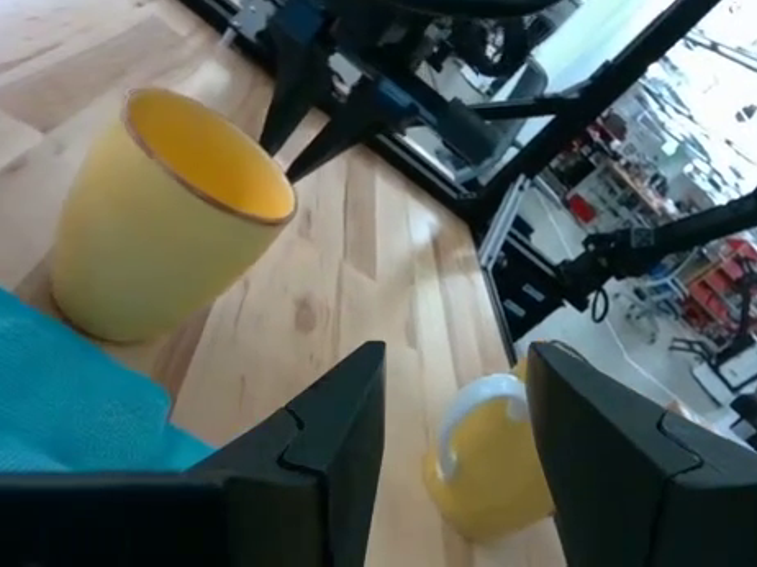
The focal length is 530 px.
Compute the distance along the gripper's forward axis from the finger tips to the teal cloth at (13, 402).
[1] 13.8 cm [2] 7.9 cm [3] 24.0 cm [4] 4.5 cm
2
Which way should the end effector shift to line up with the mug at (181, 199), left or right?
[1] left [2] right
1
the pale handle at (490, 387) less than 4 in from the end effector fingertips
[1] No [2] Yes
1
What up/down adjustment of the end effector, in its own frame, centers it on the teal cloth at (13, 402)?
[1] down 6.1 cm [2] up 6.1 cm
1
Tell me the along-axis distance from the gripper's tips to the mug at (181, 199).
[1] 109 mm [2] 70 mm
1
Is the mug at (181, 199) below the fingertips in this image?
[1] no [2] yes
1
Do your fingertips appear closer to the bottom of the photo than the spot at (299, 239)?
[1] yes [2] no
1
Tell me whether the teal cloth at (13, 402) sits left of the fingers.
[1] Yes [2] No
1
